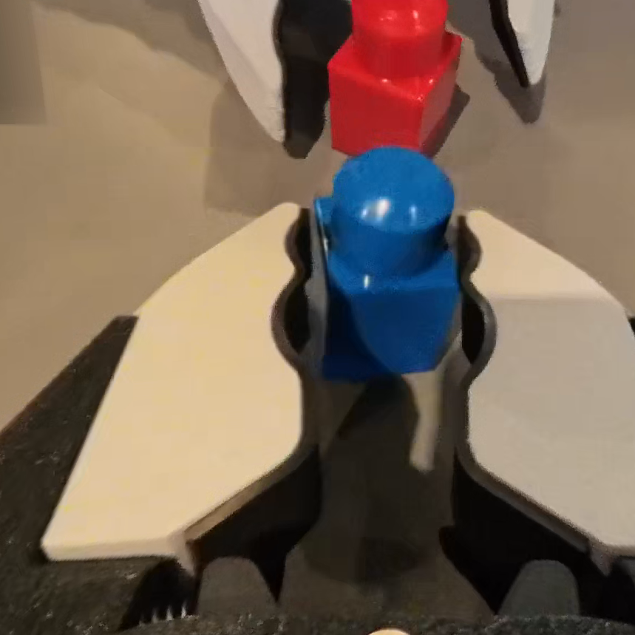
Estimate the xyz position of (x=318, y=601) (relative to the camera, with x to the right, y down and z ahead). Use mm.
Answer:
(2, 66, 149)

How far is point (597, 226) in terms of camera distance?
18.4 centimetres

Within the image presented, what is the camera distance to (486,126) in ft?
0.671

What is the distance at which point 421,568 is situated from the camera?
0.490 ft

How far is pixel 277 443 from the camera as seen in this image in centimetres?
7.5

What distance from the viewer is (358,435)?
0.164 meters

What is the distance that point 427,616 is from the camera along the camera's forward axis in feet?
0.477

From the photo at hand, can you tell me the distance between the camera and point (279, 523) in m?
0.074

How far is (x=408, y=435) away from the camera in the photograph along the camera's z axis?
0.534 feet

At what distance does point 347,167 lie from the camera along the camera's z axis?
127mm
